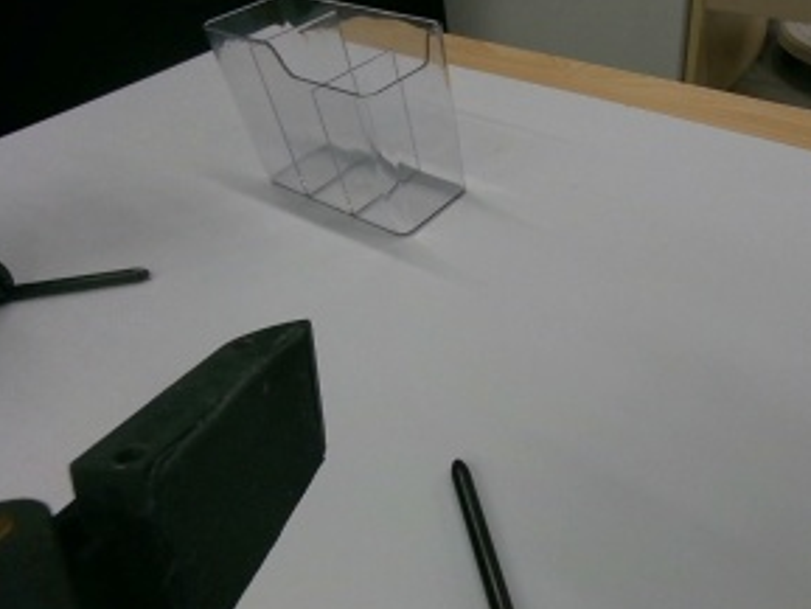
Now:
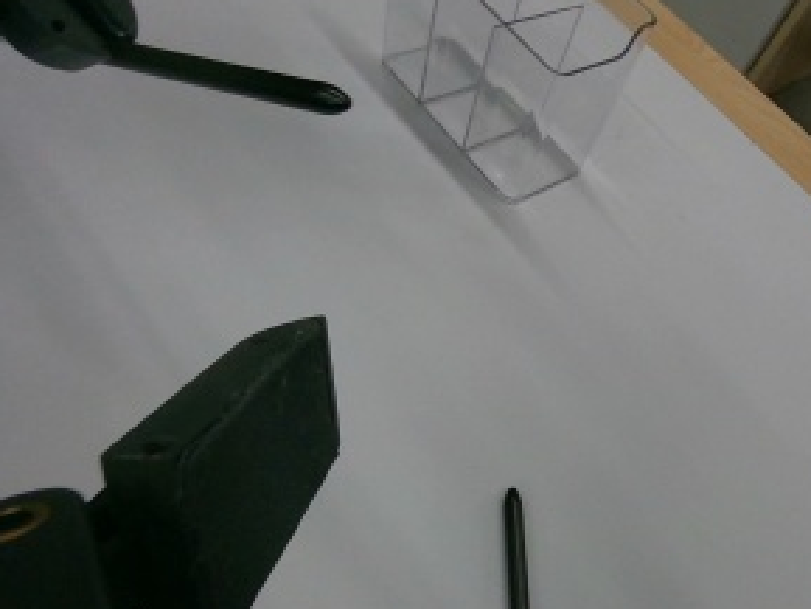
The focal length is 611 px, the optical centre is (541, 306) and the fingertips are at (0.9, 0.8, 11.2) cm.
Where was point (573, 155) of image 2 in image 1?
[454, 178]
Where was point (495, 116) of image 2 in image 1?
[378, 180]
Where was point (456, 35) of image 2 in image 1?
[321, 136]
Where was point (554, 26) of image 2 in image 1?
[373, 69]
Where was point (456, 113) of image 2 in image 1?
[335, 188]
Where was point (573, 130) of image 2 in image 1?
[441, 158]
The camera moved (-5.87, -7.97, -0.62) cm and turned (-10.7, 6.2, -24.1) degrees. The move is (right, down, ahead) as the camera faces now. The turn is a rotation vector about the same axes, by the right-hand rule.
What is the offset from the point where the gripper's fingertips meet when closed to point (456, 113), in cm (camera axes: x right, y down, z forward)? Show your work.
Match in image 1: (335, 188)
Lens distortion: small
With the camera's turn undone = (335, 188) rotated by (10.7, -6.2, 24.1) degrees = (343, -40)
Shift in y = -40 - 113 = -153 px
Pixels from centre = -40 - 306 = -346 px
Depth = (focal length × move down - pixels from centre × move ahead) / shift = (611 × (-7.97) - (-346) × (-0.62)) / (-153) = (-4869.67 - 214.52) / (-153) = -5084.19 / (-153) = 33.2 cm
Right of the camera = (x - centre x) × depth / focal length = (456 - 541) × 33.2 / 611 = -4.6 cm
Down from the camera = (y - centre y) × depth / focal length = (113 - 306) × 33.2 / 611 = -10.5 cm
Offset = (right, down, depth) - fingertips = (-4.6, -10.5, 33.2) - (0.9, 0.8, 11.2) = (-5.5, -11.3, 22.0) cm
Is that point where the fingertips would close? no
